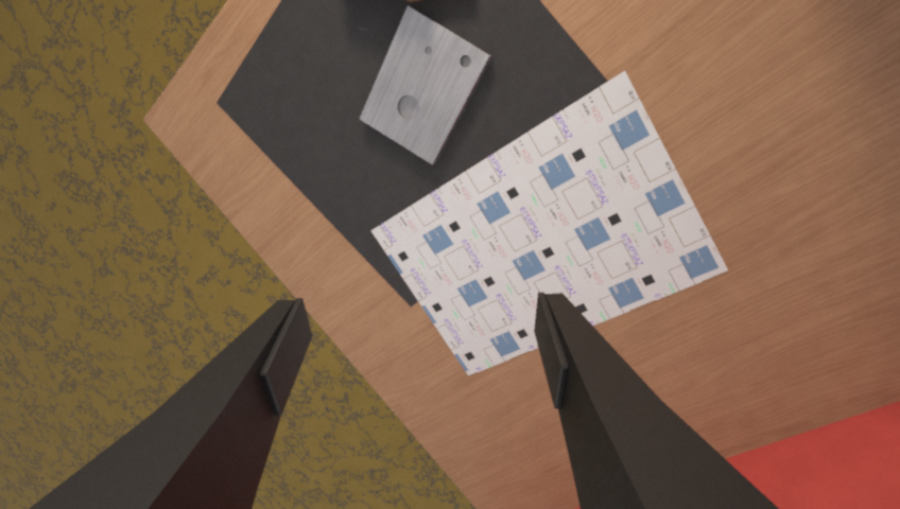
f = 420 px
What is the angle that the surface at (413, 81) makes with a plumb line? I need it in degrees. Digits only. 90
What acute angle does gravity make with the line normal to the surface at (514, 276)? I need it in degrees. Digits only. 0
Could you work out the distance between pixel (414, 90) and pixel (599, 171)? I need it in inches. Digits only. 7.5
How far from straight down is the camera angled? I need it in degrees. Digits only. 25
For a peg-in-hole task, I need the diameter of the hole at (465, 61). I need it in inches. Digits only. 0.4
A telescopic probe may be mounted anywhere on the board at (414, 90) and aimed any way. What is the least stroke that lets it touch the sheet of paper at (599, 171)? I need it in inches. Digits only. 0.9
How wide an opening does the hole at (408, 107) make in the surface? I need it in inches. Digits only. 0.9
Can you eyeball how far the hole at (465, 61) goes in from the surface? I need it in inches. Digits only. 0.3
